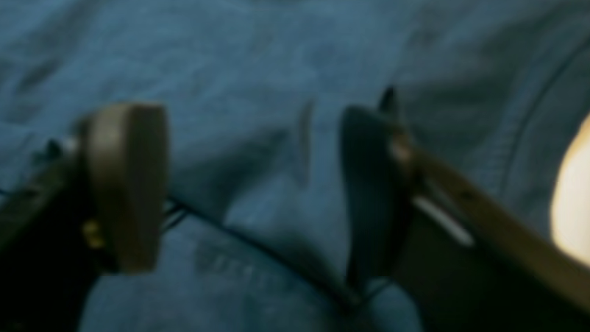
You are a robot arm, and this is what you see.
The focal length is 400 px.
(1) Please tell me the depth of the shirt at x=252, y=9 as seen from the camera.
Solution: 221 millimeters.
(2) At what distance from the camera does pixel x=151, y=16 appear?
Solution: 229 millimeters.
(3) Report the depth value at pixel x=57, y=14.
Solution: 239 millimeters.
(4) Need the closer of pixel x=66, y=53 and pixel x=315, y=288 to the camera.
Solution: Pixel x=315, y=288.
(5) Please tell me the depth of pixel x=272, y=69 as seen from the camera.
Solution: 207 millimeters.
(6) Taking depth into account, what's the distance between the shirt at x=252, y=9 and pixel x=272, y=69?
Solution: 41 millimeters.
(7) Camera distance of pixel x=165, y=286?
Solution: 170 millimeters.
